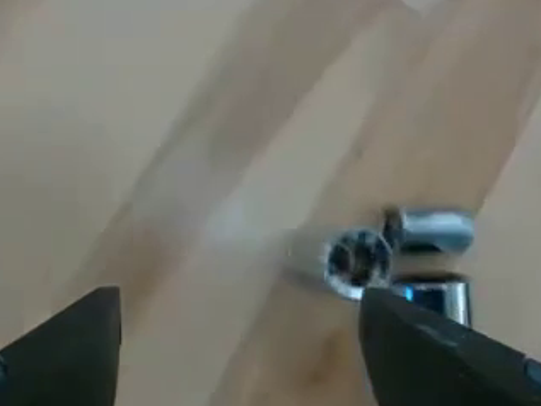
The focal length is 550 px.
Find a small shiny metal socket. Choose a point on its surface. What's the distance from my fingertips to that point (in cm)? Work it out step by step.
Where the fingertips would meet: at (243, 310), depth ~ 11.0 cm
Small shiny metal socket: at (424, 231), depth ~ 14.3 cm
Ahead = object depth - fingertip depth = 14.3 - 11.0 = 3.3 cm
Right of the fingertips ~ 5.0 cm
Down from the fingertips ~ -1.4 cm
Straight-line distance = sqrt(ahead**2 + right**2 + down**2) = sqrt(3.3**2 + 5.0**2 + (-1.4)**2) = 6.2 cm
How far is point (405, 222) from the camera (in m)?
0.143
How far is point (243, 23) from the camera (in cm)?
14.5
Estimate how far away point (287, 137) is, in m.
0.147
